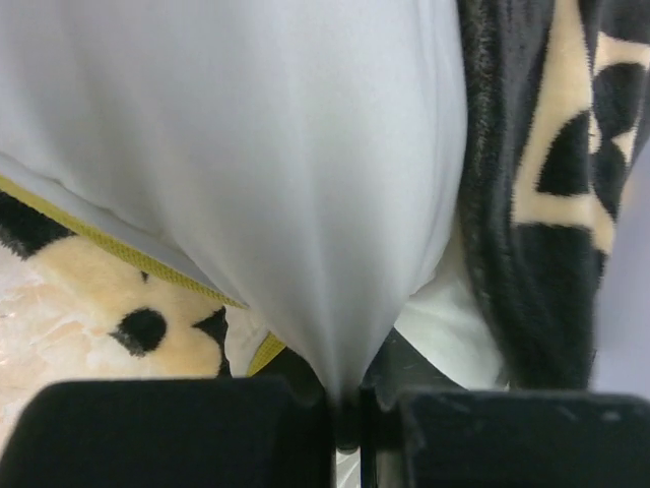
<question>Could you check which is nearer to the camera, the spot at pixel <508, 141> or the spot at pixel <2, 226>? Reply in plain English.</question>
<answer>Out of the spot at pixel <508, 141> and the spot at pixel <2, 226>, closest to the camera is the spot at pixel <508, 141>.</answer>
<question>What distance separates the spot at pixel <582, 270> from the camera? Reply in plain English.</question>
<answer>The picture puts the spot at pixel <582, 270> at a depth of 0.152 m.</answer>
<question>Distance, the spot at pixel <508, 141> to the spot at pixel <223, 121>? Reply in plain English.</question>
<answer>The distance of the spot at pixel <508, 141> from the spot at pixel <223, 121> is about 0.095 m.</answer>
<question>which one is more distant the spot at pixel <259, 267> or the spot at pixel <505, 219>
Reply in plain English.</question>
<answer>When the spot at pixel <259, 267> and the spot at pixel <505, 219> are compared by camera distance, the farther is the spot at pixel <505, 219>.</answer>
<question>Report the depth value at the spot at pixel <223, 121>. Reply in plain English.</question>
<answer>The estimated depth of the spot at pixel <223, 121> from the camera is 0.123 m.</answer>
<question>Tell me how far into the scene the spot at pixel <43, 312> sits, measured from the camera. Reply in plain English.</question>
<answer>From the lens, the spot at pixel <43, 312> is about 0.192 m away.</answer>
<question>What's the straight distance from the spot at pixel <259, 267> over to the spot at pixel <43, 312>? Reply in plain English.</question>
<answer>The vector from the spot at pixel <259, 267> to the spot at pixel <43, 312> has a length of 0.129 m.</answer>
